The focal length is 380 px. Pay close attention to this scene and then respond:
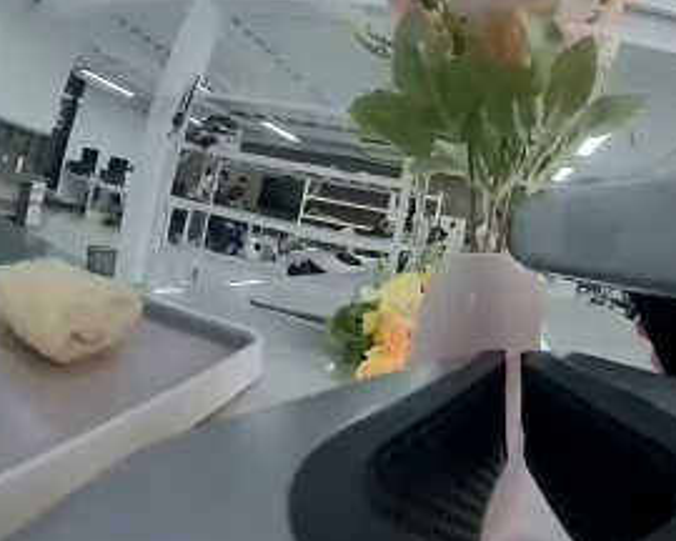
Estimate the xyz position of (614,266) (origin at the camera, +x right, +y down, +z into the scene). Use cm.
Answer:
(7.6, 0.3, 8.8)

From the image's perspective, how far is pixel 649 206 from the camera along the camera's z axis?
0.078 metres

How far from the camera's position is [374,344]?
314mm

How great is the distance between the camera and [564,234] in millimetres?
97

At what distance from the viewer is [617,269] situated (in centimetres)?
8.8

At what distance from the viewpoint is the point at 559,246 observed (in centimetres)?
9.9

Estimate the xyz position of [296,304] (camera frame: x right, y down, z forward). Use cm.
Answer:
(-5.5, 4.5, 55.0)

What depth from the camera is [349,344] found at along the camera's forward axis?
35.2 cm

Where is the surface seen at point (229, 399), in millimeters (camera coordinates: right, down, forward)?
(-69, 79, 254)

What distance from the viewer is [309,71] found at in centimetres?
436.3

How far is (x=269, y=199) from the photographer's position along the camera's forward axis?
25.948 ft

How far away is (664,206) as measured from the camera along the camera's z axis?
0.075m
